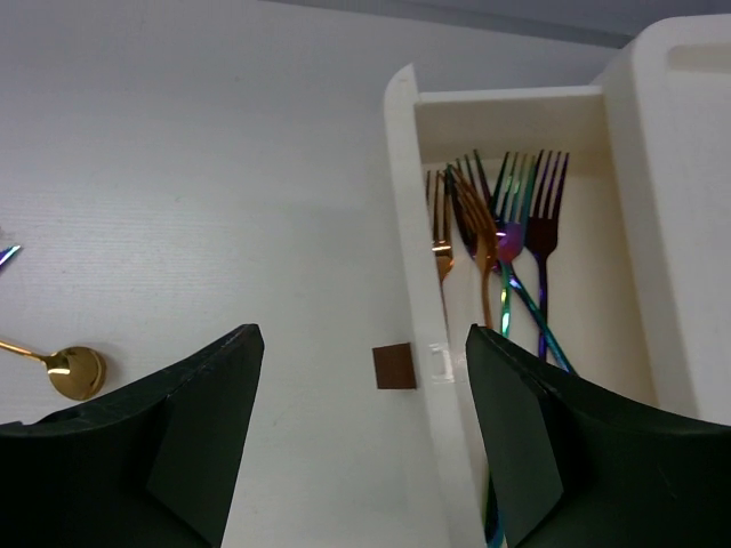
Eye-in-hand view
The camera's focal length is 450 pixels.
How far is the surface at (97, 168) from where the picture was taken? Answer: ~38.9 cm
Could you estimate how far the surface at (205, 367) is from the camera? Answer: ~10.3 cm
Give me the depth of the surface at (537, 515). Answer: ~8.8 cm
